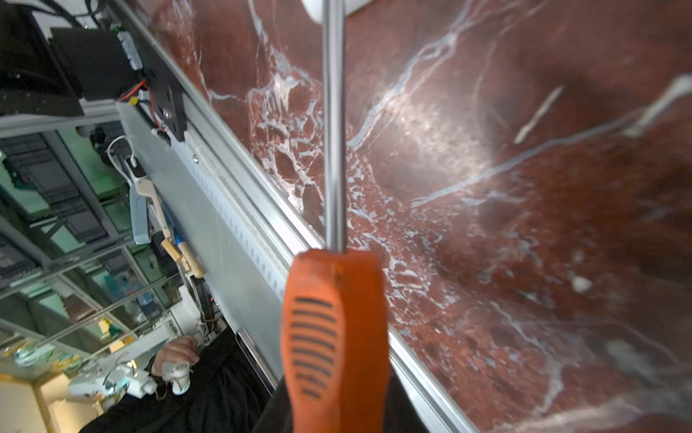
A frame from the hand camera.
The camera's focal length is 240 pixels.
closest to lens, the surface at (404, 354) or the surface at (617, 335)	The surface at (617, 335).
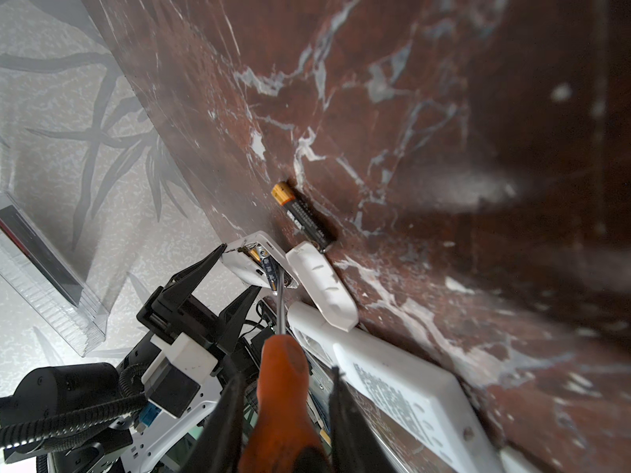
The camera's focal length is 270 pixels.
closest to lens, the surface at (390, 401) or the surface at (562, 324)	The surface at (562, 324).
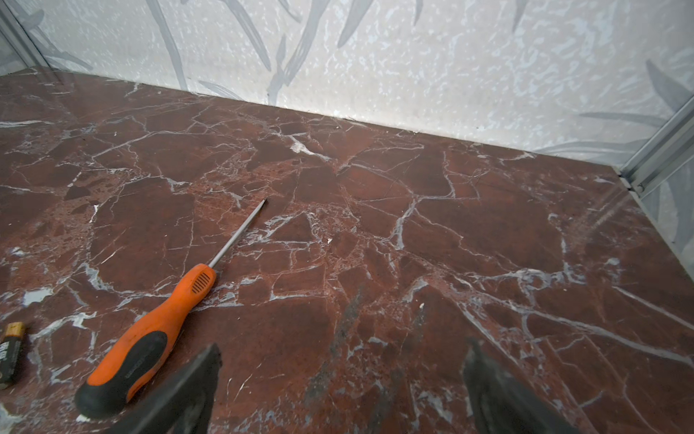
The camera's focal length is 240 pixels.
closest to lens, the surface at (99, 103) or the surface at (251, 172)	The surface at (251, 172).
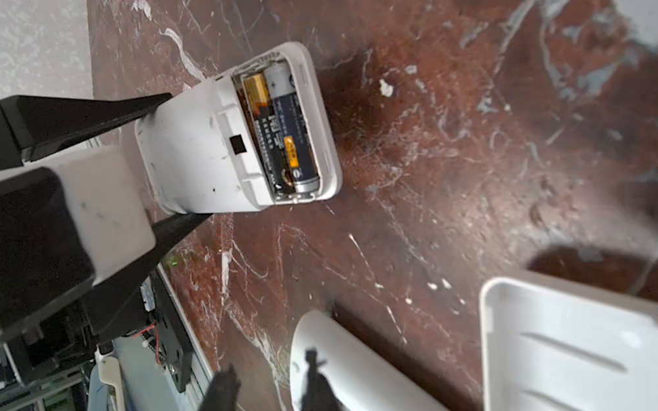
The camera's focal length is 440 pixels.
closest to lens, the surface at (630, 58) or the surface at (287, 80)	The surface at (630, 58).
